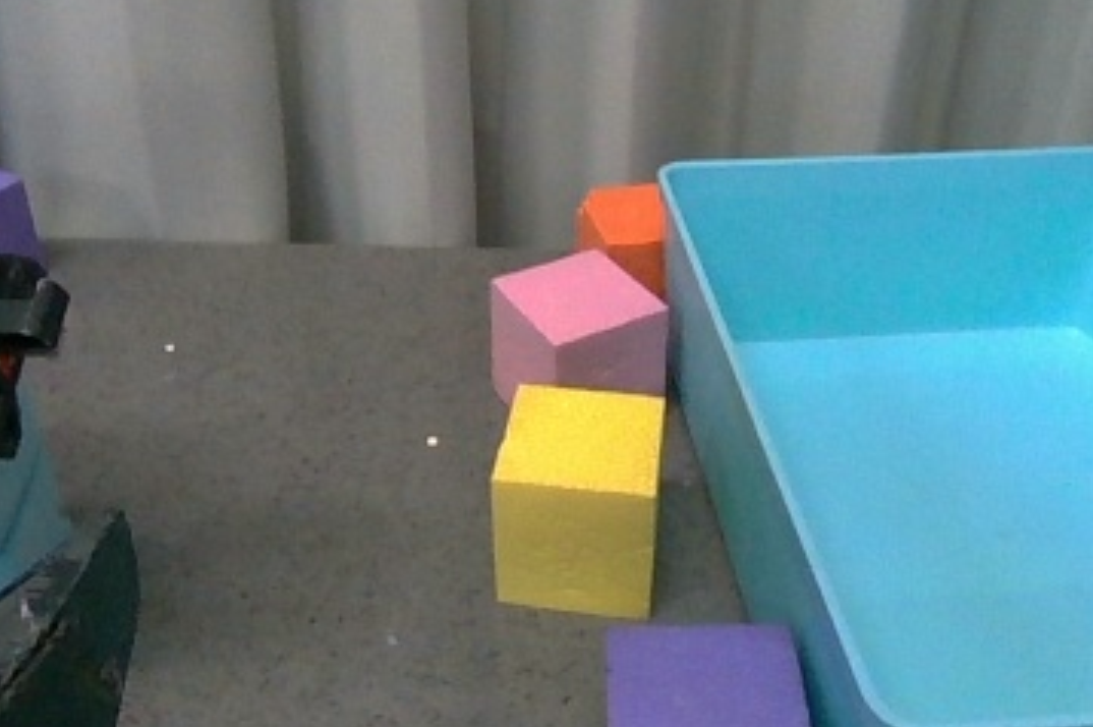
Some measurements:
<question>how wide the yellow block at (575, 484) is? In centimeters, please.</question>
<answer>Roughly 5.9 cm</answer>
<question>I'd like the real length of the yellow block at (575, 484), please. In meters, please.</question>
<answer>Roughly 0.083 m</answer>
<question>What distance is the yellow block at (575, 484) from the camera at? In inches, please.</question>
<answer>Roughly 16.9 in</answer>
